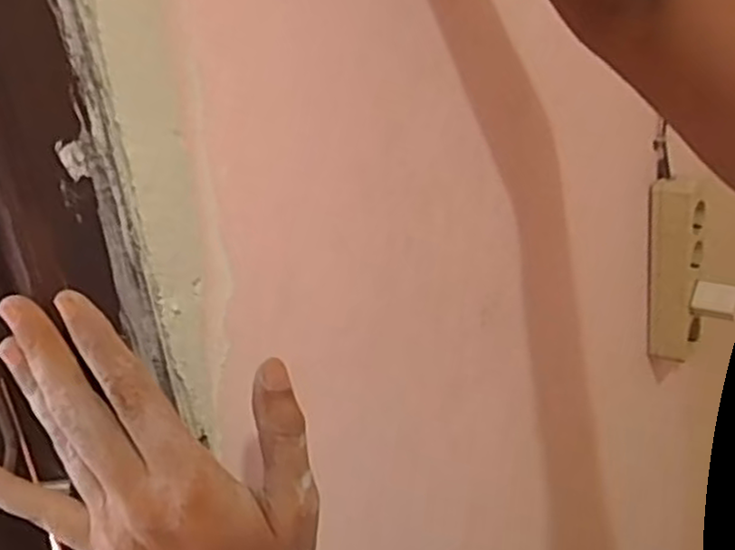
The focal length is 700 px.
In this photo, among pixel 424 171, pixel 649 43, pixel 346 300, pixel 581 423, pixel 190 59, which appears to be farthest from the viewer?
pixel 581 423

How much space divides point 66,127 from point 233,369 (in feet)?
0.444

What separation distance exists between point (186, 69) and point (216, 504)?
18.3 cm

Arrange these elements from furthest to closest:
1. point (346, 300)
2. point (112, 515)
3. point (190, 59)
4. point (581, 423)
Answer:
point (581, 423), point (346, 300), point (190, 59), point (112, 515)

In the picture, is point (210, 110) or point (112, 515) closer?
point (112, 515)

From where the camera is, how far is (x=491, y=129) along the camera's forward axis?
492 mm

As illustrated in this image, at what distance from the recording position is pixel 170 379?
0.315m

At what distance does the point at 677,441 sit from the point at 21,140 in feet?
3.187

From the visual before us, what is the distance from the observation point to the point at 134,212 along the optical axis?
0.958 feet

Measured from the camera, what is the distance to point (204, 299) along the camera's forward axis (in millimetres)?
323

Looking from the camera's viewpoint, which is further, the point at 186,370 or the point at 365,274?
the point at 365,274

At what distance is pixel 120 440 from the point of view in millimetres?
267

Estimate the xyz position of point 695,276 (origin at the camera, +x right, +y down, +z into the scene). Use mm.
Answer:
(362, 1, 767)

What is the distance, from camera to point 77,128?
271mm

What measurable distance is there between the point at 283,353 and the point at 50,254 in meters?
0.129

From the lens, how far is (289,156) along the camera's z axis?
1.164 feet

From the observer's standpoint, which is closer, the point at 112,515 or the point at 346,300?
the point at 112,515

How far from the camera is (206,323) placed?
325 millimetres

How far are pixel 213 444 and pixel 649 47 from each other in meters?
0.292

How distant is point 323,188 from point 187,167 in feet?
0.286

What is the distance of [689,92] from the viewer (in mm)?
339

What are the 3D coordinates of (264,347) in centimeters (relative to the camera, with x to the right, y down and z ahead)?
(-5.2, 3.7, 35.2)

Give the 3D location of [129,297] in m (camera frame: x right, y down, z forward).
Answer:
(-0.101, 0.009, 0.296)
